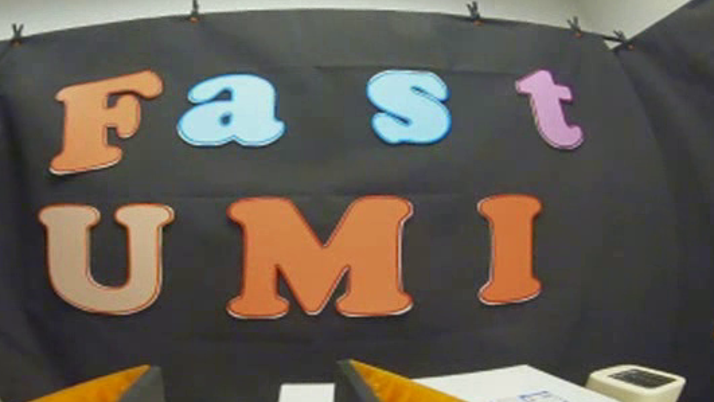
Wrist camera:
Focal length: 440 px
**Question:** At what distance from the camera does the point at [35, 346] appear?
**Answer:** 81.2 cm

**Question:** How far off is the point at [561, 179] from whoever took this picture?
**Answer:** 90.4 cm

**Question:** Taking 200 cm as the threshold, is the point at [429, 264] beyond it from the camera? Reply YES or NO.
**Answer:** NO

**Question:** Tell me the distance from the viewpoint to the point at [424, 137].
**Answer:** 99.0 cm

